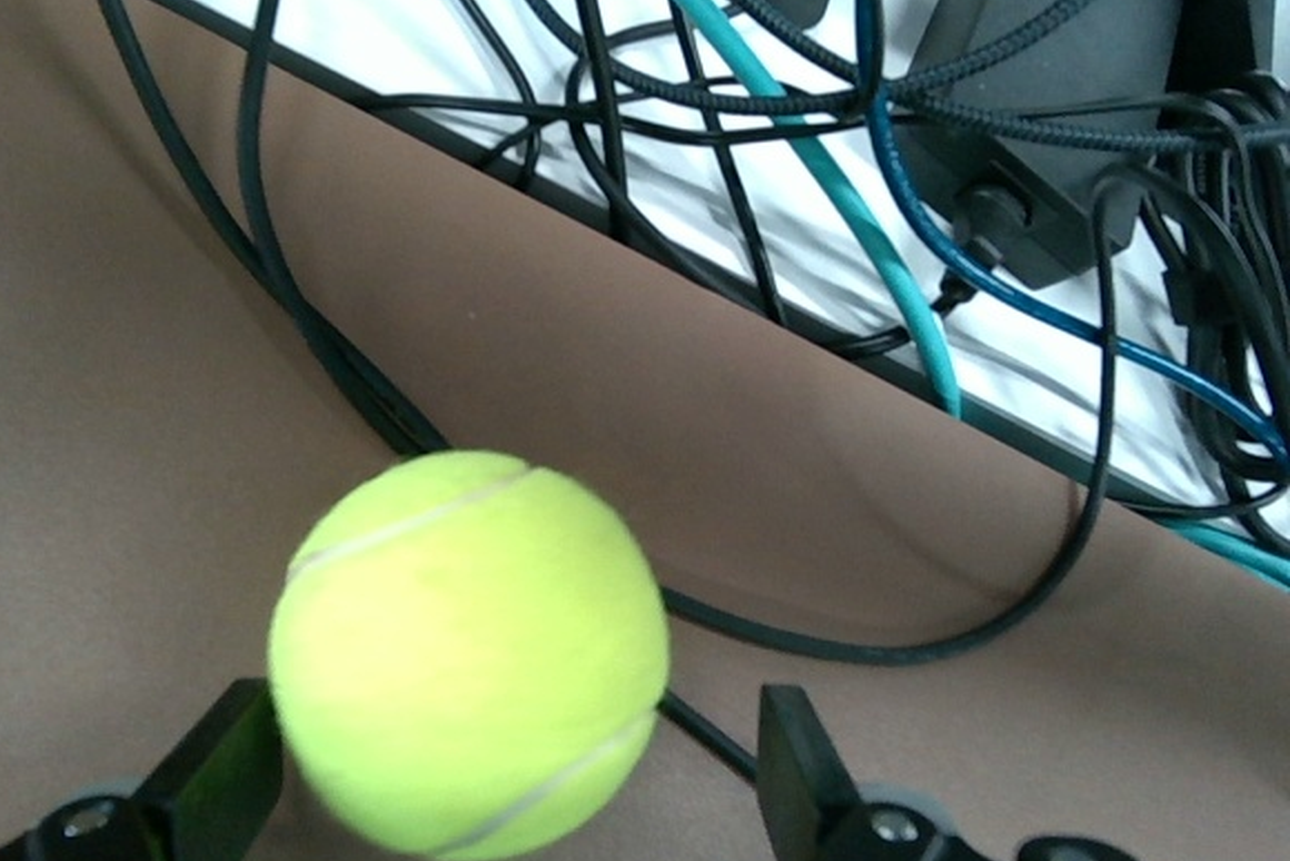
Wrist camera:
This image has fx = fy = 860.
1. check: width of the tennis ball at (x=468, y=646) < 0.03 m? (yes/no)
no
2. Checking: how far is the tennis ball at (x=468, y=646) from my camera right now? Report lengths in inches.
5.0 in
